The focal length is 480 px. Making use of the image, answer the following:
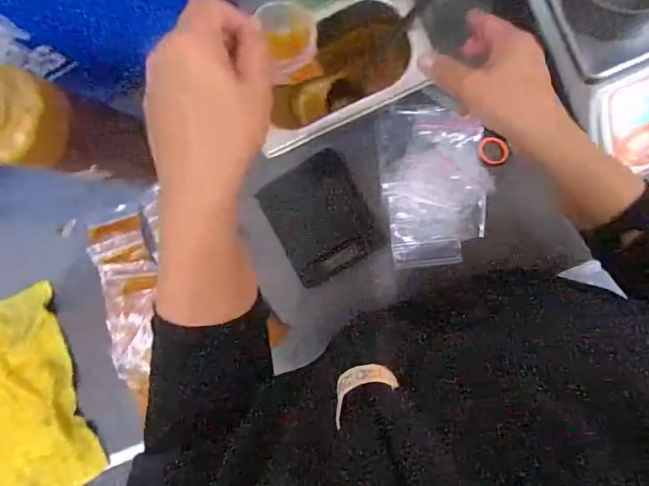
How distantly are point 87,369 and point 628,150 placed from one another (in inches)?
26.36

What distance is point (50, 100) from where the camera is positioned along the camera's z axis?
0.451 m

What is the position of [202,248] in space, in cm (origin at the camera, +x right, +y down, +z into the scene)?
(-6.9, 0.3, 27.9)

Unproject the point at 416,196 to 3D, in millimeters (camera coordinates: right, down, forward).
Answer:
(100, -51, 518)

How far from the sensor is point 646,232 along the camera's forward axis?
32.8 centimetres

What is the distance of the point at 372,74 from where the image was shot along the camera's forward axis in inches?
20.10

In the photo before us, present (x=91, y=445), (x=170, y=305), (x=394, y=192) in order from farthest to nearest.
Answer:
(x=91, y=445) → (x=394, y=192) → (x=170, y=305)

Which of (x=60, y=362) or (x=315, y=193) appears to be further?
(x=60, y=362)

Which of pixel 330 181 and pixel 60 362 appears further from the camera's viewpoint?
pixel 60 362

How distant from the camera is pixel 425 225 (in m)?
0.515

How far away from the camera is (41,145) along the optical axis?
444 mm

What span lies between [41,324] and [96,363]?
8.5cm

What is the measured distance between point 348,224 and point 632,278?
11.20 inches

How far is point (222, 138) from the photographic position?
0.256 meters

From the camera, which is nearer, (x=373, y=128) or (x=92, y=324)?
(x=373, y=128)

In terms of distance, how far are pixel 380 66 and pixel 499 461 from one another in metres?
0.388

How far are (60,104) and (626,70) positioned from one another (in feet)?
1.654

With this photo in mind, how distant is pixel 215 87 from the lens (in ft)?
0.812

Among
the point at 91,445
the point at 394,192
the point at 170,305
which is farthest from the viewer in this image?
the point at 91,445

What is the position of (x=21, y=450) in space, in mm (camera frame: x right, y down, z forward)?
(-385, 266, 643)

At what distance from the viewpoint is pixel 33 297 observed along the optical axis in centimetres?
63.7

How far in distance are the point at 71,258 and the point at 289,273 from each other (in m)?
0.299

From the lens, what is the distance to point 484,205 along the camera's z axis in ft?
1.622
